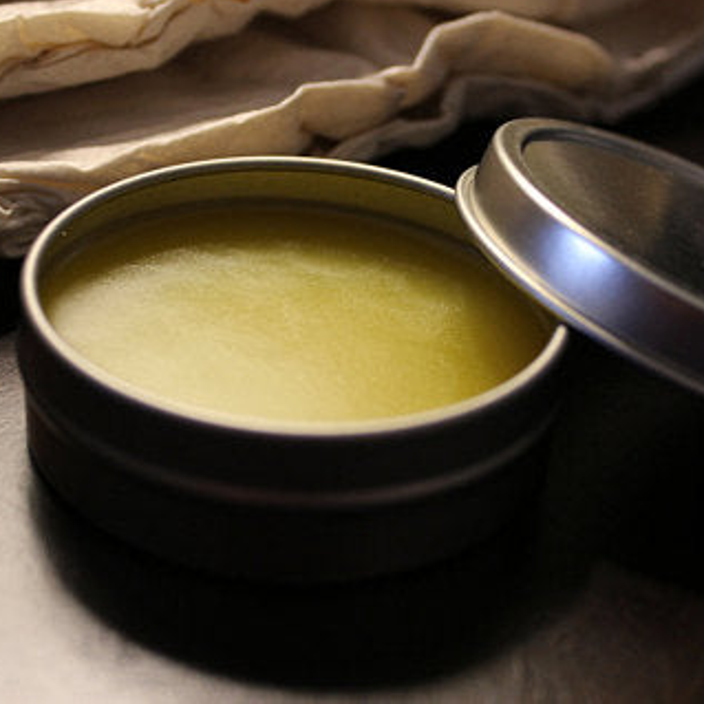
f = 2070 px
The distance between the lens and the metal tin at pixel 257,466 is 23.0 centimetres.
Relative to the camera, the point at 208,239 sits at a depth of 28.3 centimetres.
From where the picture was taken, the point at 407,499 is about 23.5 centimetres away.
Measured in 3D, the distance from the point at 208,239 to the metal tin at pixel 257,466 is 6.0 centimetres.
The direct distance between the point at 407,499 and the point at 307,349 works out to 3.2 centimetres.
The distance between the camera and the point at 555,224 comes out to 26.0 centimetres.
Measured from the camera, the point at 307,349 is 26.0 centimetres away.
